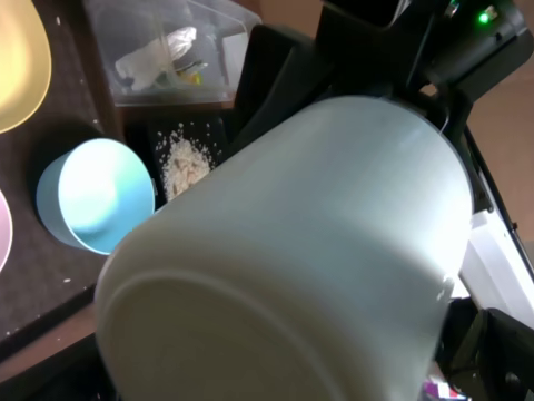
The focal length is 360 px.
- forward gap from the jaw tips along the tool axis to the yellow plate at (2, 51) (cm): 27.8
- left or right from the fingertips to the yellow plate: left
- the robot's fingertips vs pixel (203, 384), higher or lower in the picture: higher
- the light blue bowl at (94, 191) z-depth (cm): 39.9
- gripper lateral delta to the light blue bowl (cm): left by 24.4
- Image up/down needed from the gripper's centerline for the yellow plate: up
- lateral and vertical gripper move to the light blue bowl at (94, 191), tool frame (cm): left by 24.4 and down by 9.3
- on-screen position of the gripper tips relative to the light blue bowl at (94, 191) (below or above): below
